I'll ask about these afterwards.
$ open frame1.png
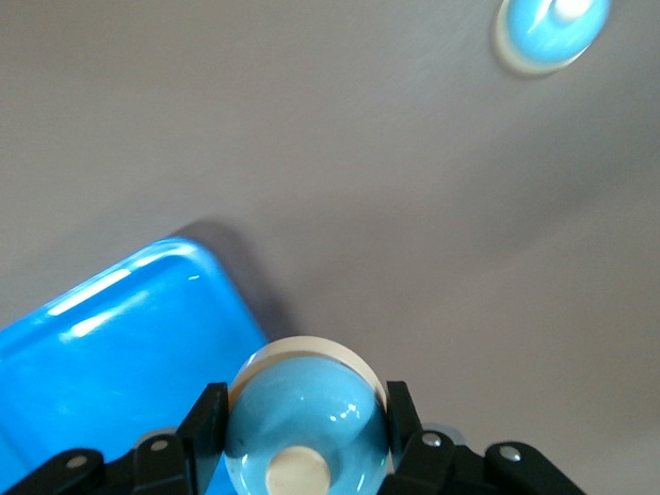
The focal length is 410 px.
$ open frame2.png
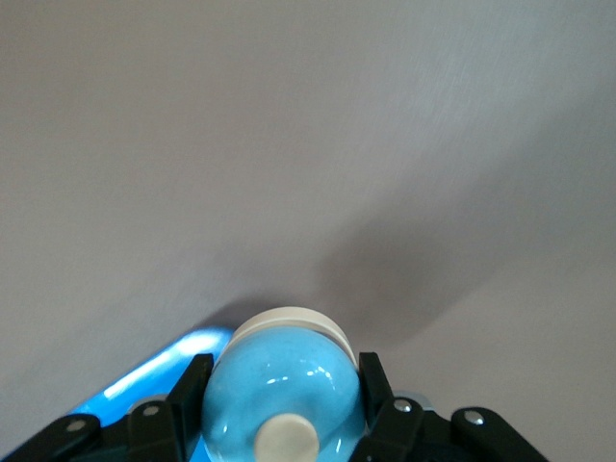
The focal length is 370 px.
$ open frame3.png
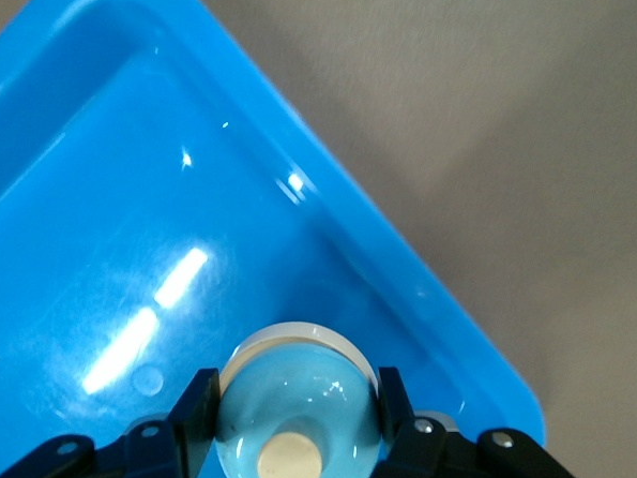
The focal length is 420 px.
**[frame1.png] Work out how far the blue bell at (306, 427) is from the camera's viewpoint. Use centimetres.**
roughly 13 centimeters

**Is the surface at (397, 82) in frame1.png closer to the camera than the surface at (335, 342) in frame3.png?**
no

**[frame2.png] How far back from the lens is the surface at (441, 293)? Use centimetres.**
roughly 21 centimeters

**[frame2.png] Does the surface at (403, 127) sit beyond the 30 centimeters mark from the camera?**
no

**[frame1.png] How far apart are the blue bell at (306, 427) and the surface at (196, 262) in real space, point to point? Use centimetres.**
roughly 21 centimeters

